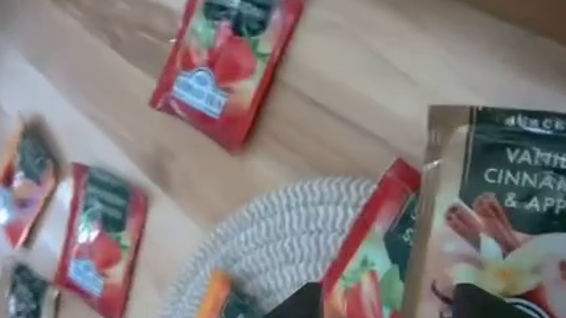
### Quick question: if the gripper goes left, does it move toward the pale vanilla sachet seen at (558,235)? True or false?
false

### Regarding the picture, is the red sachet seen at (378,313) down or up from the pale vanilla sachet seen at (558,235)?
down

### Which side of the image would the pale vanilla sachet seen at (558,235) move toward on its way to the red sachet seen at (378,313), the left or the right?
left

